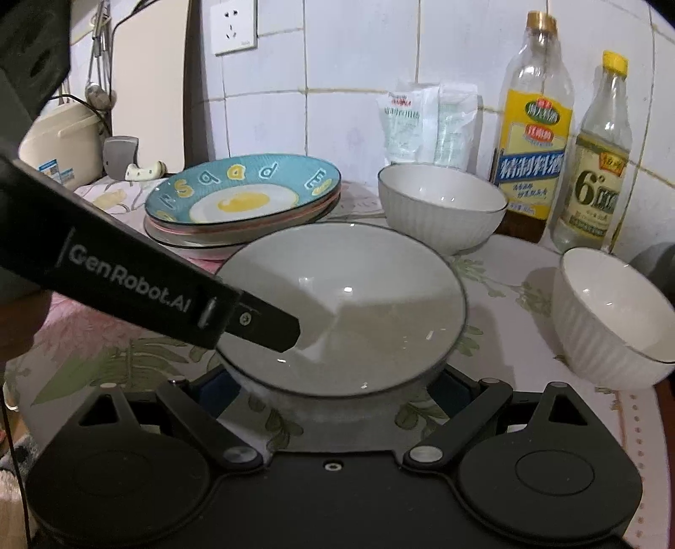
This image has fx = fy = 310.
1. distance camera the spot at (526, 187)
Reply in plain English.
263 mm.
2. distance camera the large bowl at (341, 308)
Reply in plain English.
176 mm.
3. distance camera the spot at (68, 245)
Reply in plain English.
47 mm.
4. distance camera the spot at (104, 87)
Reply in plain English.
422 mm.
